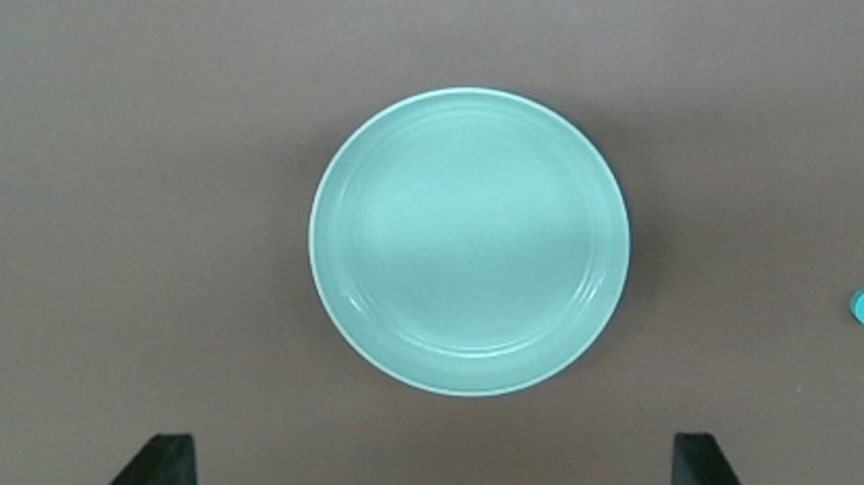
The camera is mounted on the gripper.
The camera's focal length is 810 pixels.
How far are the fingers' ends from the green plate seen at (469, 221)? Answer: The green plate seen at (469, 221) is 13.9 inches away.
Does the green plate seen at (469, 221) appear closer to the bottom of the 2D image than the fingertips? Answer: No.
